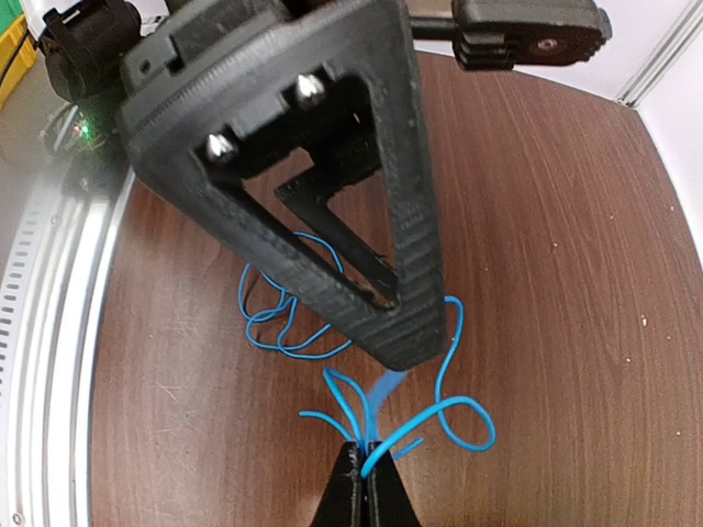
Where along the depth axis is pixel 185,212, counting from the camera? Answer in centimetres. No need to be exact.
7 centimetres
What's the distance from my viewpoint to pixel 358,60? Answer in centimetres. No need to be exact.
6 centimetres
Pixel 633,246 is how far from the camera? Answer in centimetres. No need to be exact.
36 centimetres
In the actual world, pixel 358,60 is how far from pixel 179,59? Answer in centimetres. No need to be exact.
4 centimetres
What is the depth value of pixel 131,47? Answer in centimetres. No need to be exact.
24 centimetres
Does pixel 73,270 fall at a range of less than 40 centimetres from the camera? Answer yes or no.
yes
